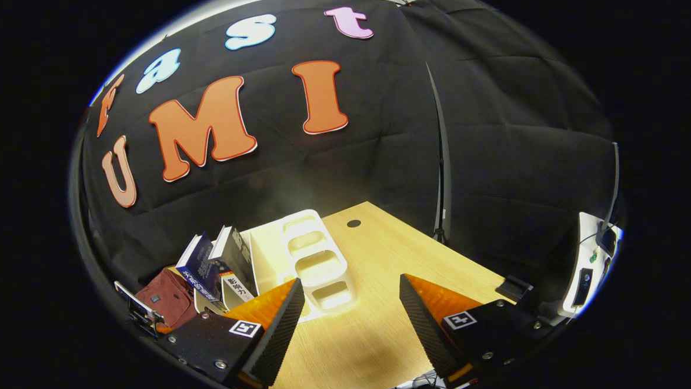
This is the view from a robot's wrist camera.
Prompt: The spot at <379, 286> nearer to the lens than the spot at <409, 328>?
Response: no

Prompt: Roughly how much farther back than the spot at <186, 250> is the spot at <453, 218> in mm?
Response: 600 millimetres

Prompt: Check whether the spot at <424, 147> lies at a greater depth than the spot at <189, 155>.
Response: yes

